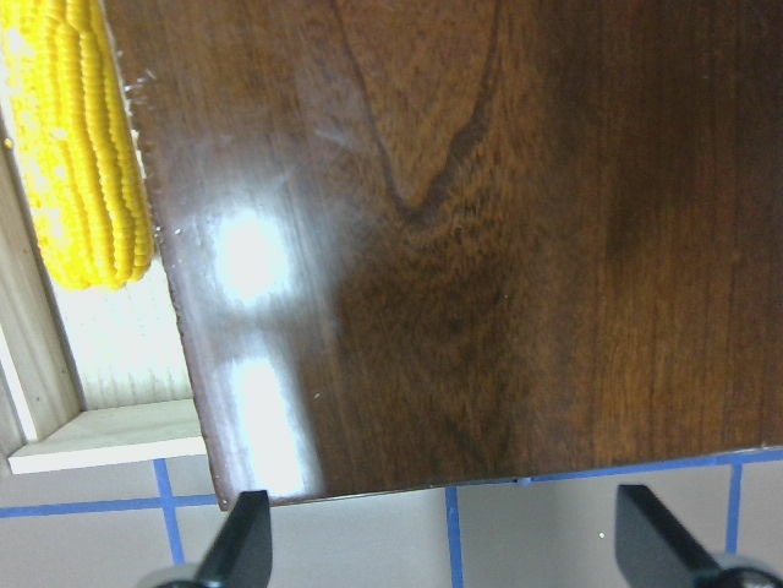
how far the corn at (x=80, y=174) from gripper fingers
(in cm) No need to be exact. Answer in JSON. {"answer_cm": 21}
